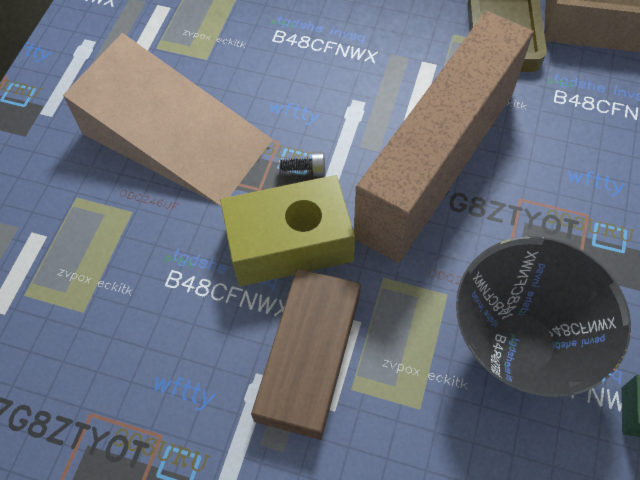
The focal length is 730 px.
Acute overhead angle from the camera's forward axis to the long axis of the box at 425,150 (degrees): 35 degrees
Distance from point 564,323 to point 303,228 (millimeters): 187 millimetres
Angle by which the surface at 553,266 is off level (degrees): 61 degrees
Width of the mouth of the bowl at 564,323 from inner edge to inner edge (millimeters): 100 millimetres
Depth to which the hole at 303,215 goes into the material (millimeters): 31 millimetres
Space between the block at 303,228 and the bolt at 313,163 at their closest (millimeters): 21 millimetres
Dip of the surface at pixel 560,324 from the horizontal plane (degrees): 57 degrees
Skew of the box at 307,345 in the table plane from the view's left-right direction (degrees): 75 degrees
